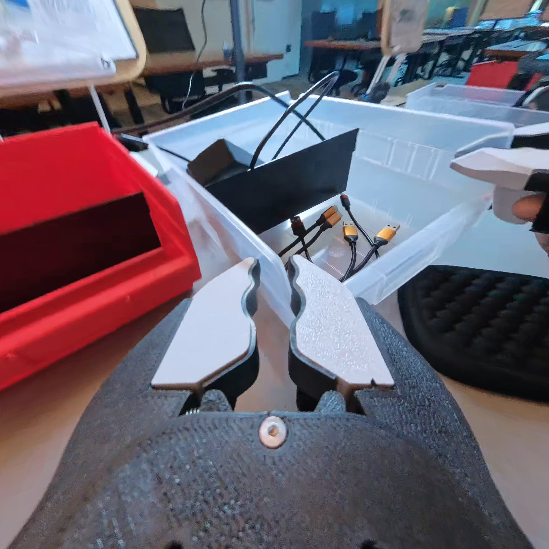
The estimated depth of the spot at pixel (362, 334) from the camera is 7.8 cm.
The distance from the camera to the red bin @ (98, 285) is 25.9 cm.
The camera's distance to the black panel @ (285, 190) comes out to 23.8 cm.
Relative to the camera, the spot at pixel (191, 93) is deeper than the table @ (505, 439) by 159.3 cm.
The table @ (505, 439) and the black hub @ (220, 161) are 31.2 cm apart.
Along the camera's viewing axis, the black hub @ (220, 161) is 21.7 cm out.
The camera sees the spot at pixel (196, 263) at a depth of 22.5 cm.
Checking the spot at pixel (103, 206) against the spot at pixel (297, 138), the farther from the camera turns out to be the spot at pixel (297, 138).
